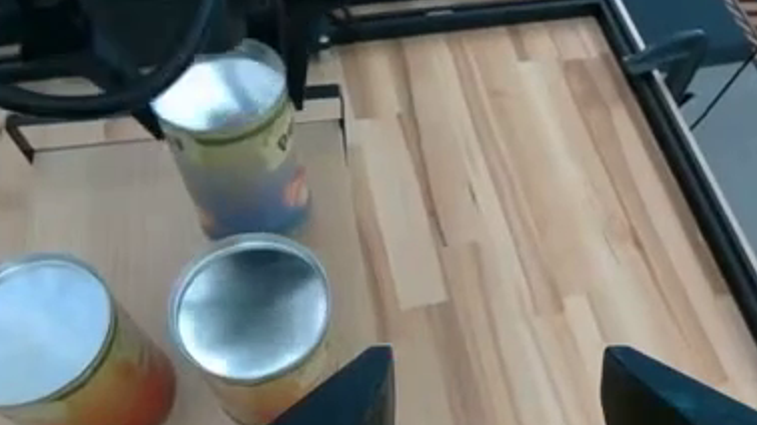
find the forward offset of the labelled can seen at (47, 357) from the fingertips along the gripper's axis
(in centimeters) Just the number.

13.7

How far left/right must the TCP travel to sit in line with the labelled can seen at (47, 357) (centimeters)? Just the number. Use signs: + is right.

-17.5

